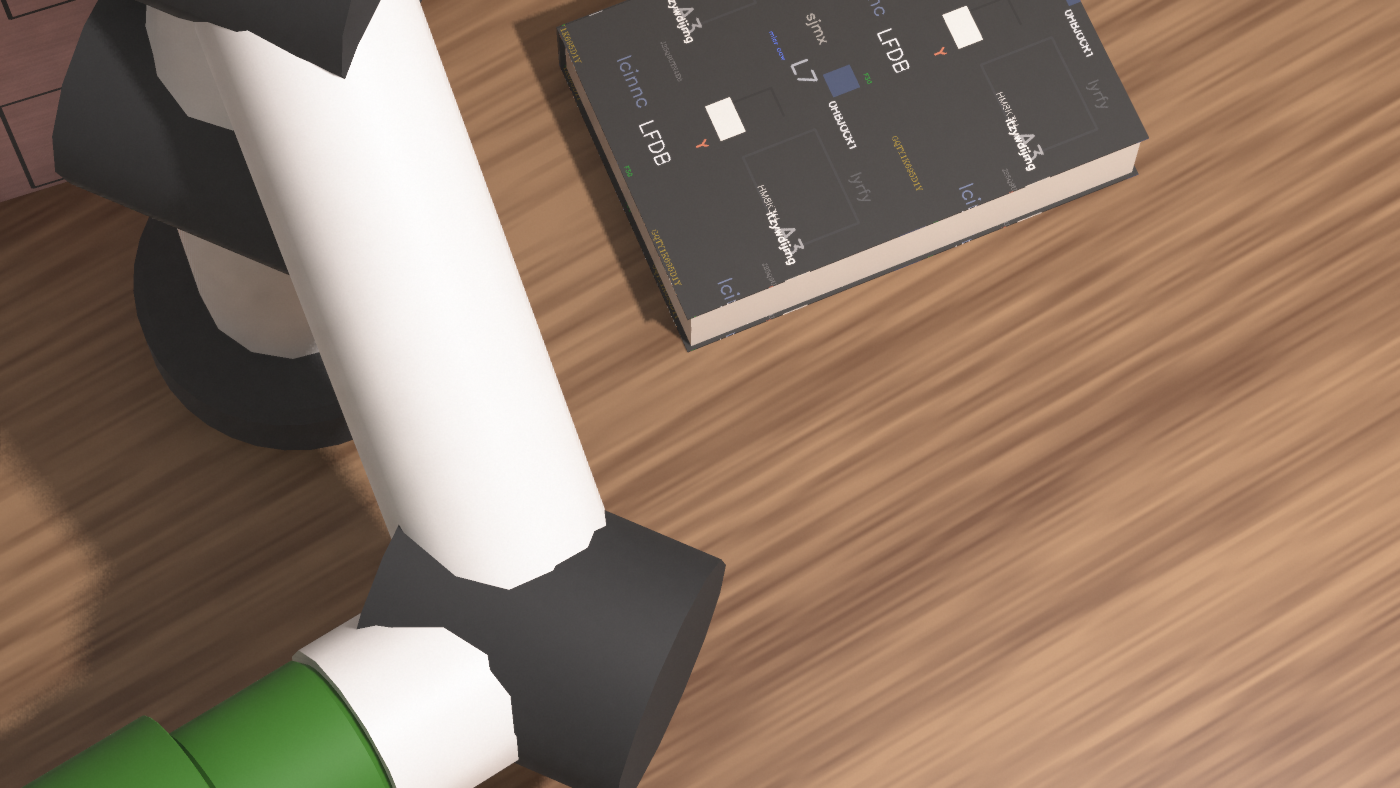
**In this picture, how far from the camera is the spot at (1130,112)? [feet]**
4.3

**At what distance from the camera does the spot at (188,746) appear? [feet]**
3.7

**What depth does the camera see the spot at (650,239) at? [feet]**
4.4

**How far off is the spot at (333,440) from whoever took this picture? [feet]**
4.3

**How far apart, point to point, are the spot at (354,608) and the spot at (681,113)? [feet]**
0.7

